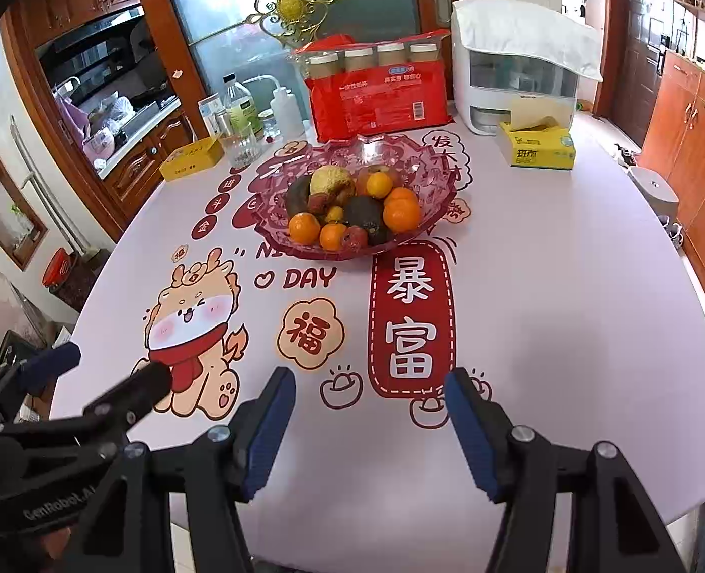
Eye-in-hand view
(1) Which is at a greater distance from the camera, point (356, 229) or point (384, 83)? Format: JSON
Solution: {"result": "point (384, 83)"}
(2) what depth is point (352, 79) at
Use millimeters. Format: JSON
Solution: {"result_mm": 493}
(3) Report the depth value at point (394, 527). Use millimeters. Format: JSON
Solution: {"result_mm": 211}
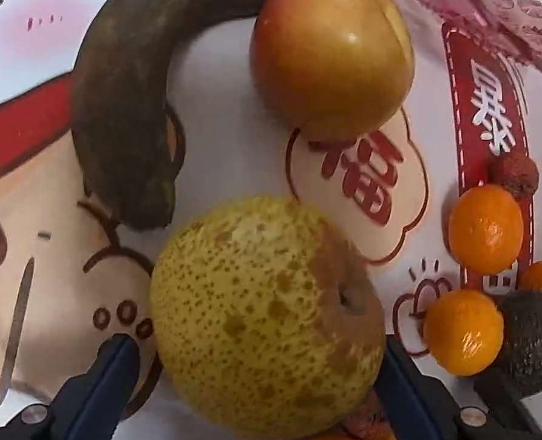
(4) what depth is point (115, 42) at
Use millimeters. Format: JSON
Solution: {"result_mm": 100}
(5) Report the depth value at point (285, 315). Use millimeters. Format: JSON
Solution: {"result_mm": 78}
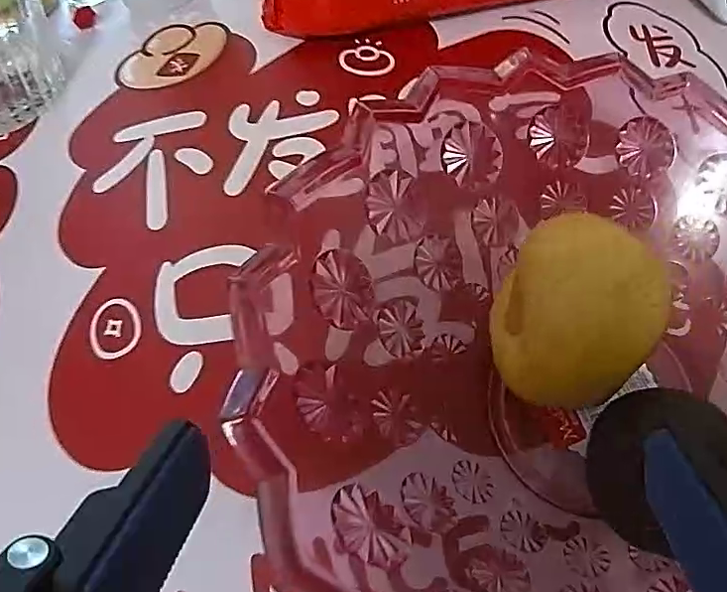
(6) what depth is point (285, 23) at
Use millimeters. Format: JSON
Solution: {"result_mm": 347}
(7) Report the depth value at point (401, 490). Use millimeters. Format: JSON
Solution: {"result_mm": 193}
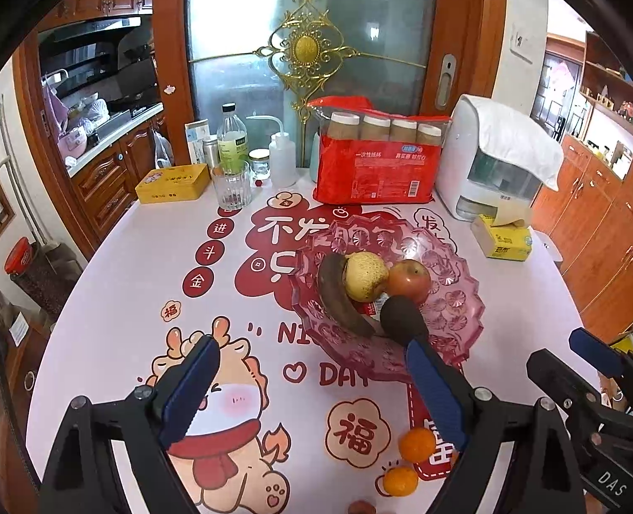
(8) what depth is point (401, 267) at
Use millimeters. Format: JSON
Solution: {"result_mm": 355}
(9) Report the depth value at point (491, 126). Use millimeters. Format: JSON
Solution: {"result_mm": 365}
